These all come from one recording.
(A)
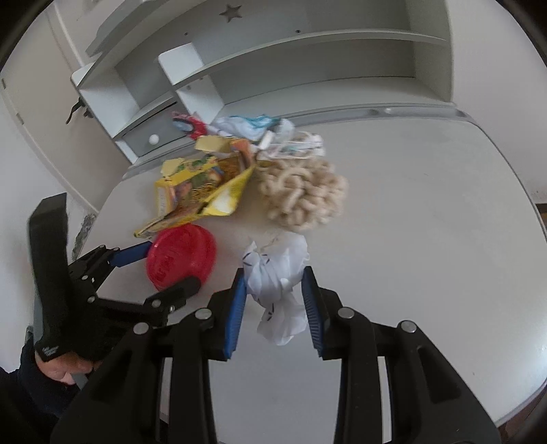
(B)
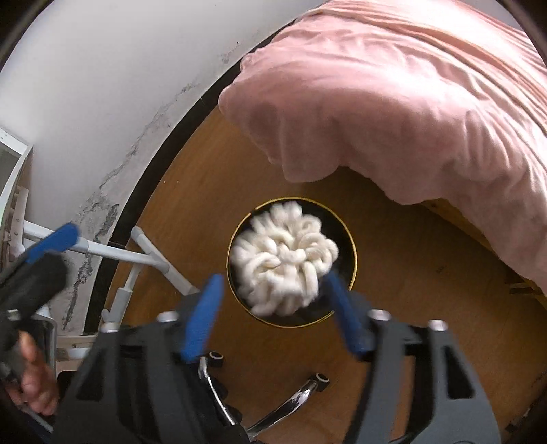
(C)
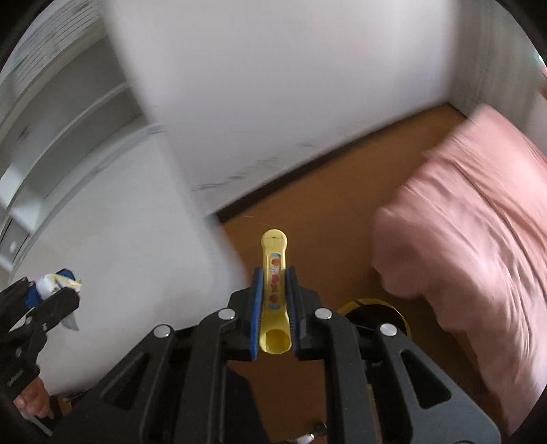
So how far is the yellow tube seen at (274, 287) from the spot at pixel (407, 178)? Just about 122.9cm.
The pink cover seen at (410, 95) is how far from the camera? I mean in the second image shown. Depth: 18.3cm.
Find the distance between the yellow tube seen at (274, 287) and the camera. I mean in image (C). It's about 11.4cm away.
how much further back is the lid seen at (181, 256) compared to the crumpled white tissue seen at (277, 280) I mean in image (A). That's about 7.9cm.
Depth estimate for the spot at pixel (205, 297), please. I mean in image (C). Close to 15.5cm.
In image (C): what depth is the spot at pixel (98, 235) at The spot at pixel (98, 235) sits about 21.0cm away.
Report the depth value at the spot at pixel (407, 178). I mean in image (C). 102.8cm or so.
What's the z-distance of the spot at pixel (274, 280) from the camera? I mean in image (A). Somewhere near 10.4cm.
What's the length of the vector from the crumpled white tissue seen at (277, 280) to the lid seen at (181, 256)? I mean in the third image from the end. 11.9cm
